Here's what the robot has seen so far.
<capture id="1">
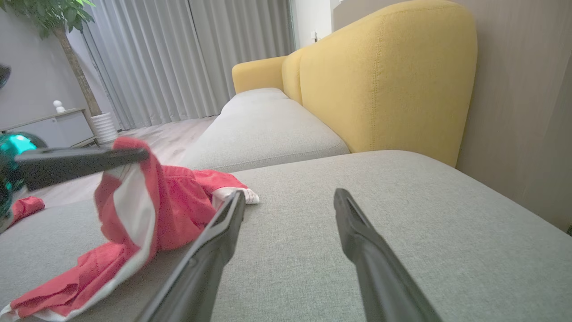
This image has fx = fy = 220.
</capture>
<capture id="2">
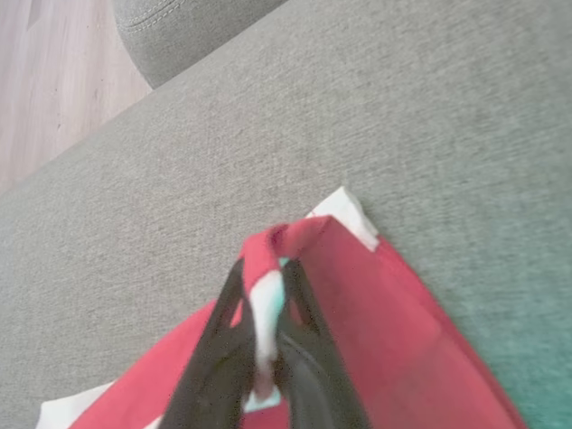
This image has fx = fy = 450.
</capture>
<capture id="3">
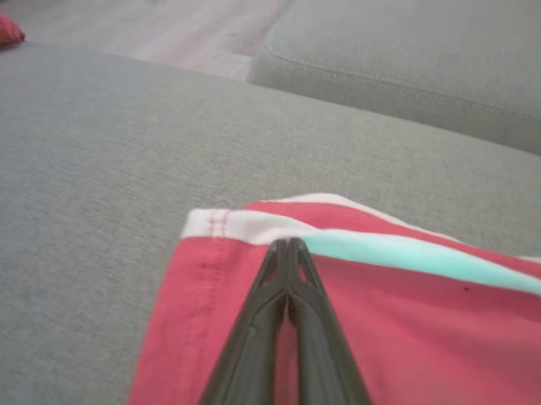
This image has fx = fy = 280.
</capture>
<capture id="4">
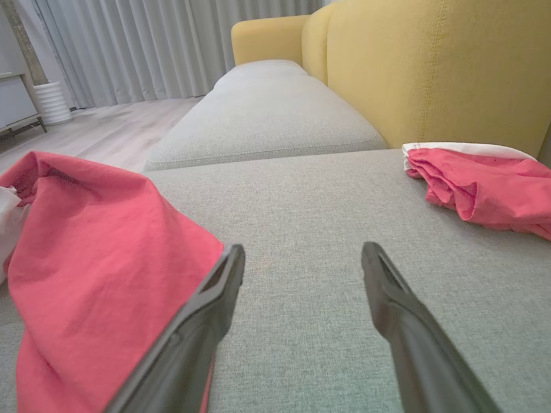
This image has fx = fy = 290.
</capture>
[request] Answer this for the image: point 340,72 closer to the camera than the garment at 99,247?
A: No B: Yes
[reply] A: No
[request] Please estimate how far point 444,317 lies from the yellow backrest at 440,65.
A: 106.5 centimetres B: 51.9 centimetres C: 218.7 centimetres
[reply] B: 51.9 centimetres
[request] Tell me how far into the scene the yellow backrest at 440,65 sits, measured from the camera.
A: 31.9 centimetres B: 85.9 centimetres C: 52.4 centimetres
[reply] C: 52.4 centimetres
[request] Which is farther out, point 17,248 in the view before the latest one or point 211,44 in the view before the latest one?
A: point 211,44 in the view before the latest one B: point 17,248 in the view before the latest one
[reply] A: point 211,44 in the view before the latest one
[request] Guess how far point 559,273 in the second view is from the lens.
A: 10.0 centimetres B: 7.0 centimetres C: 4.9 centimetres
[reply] A: 10.0 centimetres
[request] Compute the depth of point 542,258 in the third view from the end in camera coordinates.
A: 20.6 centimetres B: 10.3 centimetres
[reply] B: 10.3 centimetres
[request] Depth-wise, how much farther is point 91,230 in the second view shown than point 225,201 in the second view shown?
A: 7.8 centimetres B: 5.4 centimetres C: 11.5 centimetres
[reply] B: 5.4 centimetres
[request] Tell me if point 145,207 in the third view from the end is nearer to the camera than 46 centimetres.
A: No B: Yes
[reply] B: Yes
